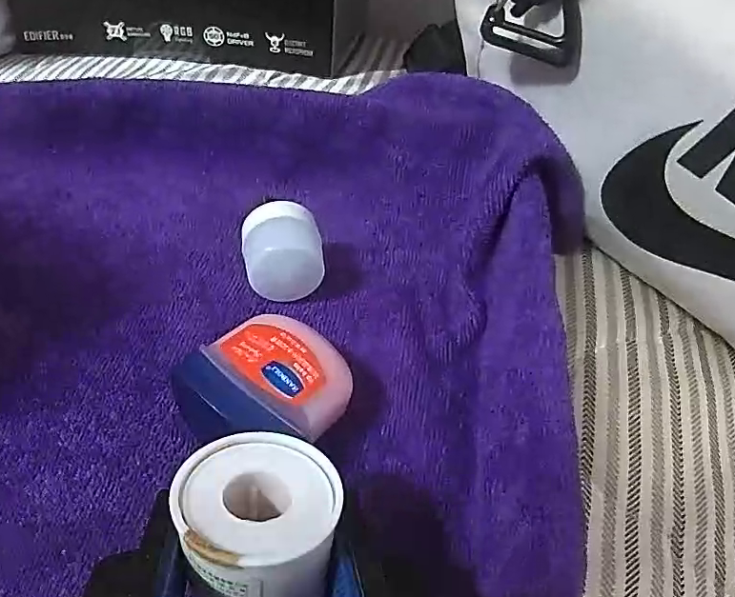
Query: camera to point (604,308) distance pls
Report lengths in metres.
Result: 0.196 m.
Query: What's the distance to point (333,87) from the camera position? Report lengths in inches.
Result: 11.6 in.
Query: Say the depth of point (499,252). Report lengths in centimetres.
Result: 17.3 cm.
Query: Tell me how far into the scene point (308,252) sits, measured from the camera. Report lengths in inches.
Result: 6.4 in.
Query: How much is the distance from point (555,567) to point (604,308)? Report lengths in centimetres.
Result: 12.1 cm.
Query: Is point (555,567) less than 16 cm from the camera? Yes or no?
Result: Yes.
